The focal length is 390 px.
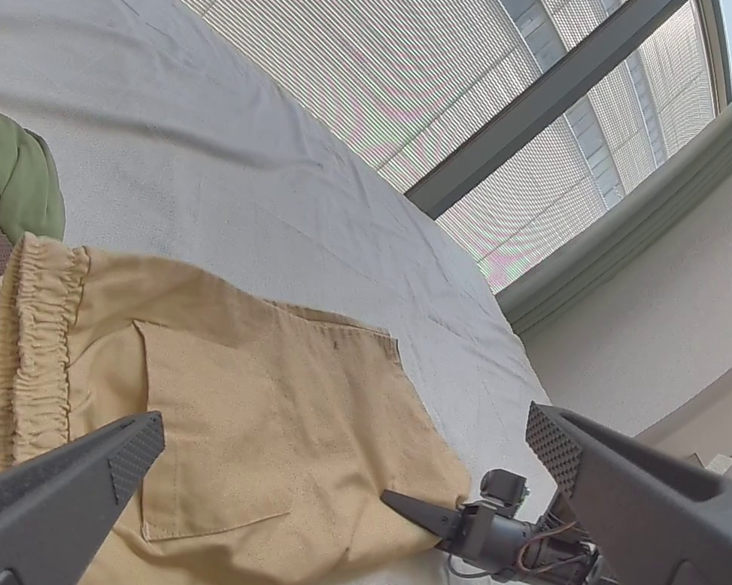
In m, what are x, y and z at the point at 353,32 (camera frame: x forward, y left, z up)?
(1.004, 0.027, 0.774)

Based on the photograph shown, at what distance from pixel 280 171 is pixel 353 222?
0.19m

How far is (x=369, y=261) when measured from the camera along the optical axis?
2.268 feet

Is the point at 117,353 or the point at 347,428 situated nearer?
the point at 117,353

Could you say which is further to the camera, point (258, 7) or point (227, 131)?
point (258, 7)

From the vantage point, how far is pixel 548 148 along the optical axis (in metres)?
1.44

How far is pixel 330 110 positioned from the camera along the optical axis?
1160 mm

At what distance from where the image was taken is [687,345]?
63.73 inches

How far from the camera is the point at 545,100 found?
1270 mm

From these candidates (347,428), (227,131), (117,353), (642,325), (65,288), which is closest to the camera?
(65,288)

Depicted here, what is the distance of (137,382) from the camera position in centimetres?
18.3

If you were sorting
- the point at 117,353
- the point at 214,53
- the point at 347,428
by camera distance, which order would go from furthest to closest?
1. the point at 214,53
2. the point at 347,428
3. the point at 117,353

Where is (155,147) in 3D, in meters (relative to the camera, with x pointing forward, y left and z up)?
(0.371, 0.232, 0.153)

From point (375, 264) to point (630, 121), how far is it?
1.52m

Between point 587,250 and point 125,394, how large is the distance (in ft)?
6.40

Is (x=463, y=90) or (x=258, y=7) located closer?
(x=258, y=7)

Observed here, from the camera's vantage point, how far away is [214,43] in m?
0.74

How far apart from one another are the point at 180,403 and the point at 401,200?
1.15 m

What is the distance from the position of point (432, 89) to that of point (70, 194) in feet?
4.04

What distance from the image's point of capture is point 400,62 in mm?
1109

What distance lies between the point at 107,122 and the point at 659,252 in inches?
92.54

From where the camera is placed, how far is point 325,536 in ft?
0.83

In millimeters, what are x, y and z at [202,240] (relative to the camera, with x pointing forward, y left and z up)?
(364, 162, 49)
